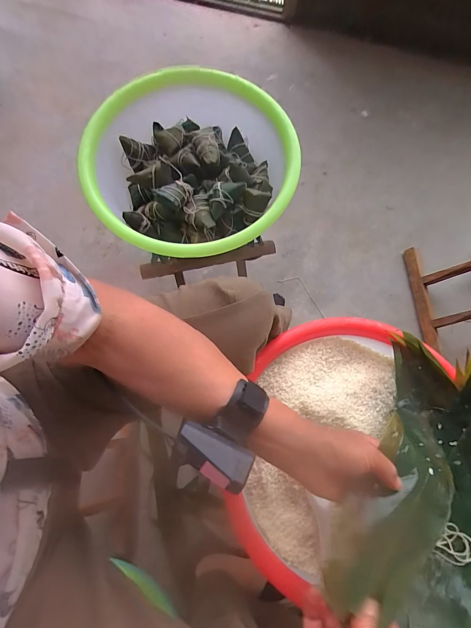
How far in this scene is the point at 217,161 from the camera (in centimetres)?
59.2

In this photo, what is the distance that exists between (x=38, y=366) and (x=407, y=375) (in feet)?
1.64

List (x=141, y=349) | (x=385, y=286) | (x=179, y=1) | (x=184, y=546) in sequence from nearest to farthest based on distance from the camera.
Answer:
1. (x=141, y=349)
2. (x=184, y=546)
3. (x=385, y=286)
4. (x=179, y=1)

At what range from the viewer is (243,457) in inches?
10.59

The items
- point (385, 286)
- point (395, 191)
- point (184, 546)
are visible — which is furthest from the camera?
point (395, 191)

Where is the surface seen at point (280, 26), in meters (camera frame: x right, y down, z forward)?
(0.190, -1.209, 1.361)

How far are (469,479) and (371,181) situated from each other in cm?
86.5

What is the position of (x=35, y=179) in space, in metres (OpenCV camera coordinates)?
(-0.656, -0.439, 1.044)

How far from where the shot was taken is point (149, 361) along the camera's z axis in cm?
27.8

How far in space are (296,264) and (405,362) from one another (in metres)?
0.49

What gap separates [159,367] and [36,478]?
0.18 meters

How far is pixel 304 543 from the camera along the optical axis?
1.349 ft

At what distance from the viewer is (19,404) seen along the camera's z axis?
0.35 m

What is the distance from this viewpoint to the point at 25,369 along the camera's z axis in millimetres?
352

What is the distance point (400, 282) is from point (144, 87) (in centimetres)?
79.2

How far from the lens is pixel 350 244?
93.6cm

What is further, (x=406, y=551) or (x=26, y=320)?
(x=406, y=551)

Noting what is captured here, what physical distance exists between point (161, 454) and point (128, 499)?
122 mm

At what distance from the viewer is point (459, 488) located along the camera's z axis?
0.42 m

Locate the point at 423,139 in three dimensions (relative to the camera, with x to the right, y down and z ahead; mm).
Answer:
(703, -650, 1201)

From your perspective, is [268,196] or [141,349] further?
[268,196]

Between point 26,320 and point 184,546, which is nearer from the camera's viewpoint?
point 26,320

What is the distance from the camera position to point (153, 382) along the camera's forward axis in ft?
0.93
